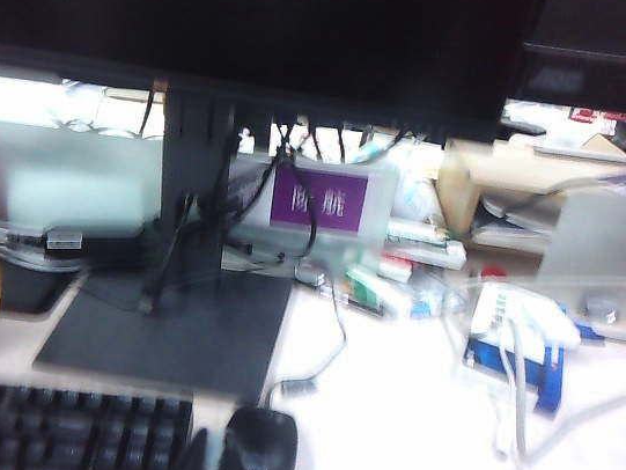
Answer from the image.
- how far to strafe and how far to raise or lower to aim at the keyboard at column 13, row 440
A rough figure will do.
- 7in to the left, then 10in down
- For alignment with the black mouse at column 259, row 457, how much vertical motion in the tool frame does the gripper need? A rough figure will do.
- 11in down
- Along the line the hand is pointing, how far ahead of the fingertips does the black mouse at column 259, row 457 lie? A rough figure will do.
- 8in
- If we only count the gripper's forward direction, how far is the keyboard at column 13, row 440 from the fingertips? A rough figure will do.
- 8in
